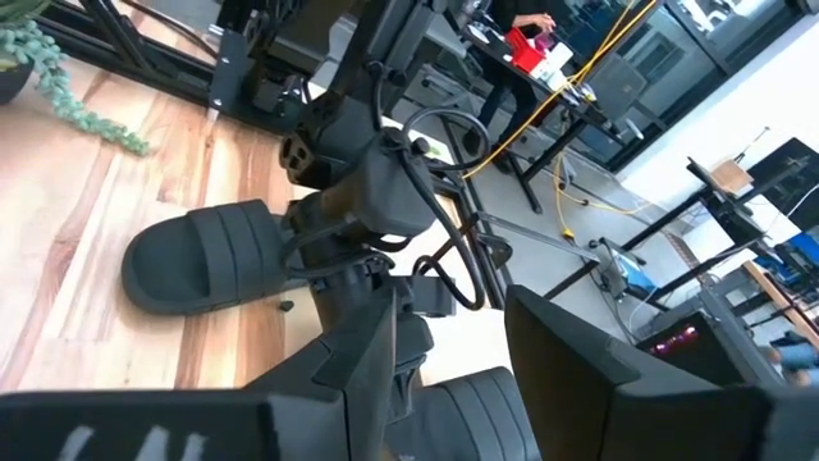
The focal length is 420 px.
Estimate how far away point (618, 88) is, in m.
3.60
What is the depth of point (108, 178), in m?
0.40
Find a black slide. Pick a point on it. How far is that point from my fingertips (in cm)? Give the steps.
Where the fingertips would meet: pixel (455, 301), depth ~ 10.9 cm
Black slide: pixel (200, 263), depth ~ 36.7 cm
Forward = object depth - fingertip depth = 36.7 - 10.9 = 25.8 cm
Right of the fingertips ~ -20.2 cm
Down from the fingertips ~ 1.0 cm
Distance = sqrt(forward**2 + right**2 + down**2) = sqrt(25.8**2 + (-20.2)**2 + 1.0**2) = 32.8 cm
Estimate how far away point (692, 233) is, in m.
4.34
